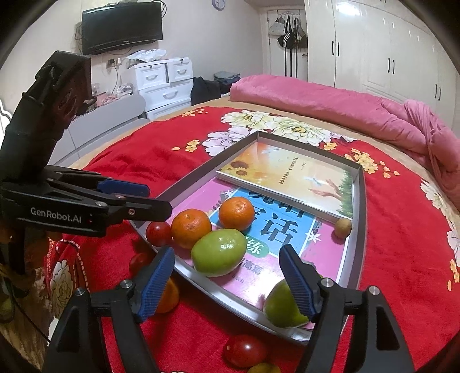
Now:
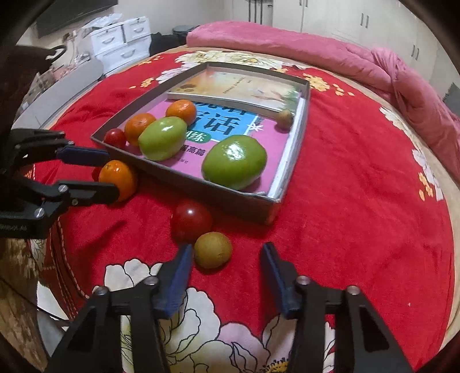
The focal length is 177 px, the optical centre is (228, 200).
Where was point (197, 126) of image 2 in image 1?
[253, 230]
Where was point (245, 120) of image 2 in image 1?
[303, 226]
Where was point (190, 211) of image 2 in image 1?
[247, 347]
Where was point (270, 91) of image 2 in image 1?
[326, 181]
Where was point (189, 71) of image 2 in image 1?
[239, 143]
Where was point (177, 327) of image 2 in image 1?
out of view
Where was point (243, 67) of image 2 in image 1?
[295, 143]
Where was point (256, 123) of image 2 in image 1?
[314, 231]
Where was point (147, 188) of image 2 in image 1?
[198, 303]
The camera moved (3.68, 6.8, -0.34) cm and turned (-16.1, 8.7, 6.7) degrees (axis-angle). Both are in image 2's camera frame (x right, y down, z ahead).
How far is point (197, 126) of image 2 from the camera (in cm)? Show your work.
Match in image 1: (253, 230)
Lens distortion: too large to triangulate
Depth: about 20.1 cm
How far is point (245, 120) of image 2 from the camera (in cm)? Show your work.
Match in image 1: (303, 226)
Lens distortion: too large to triangulate
Depth: about 20.9 cm
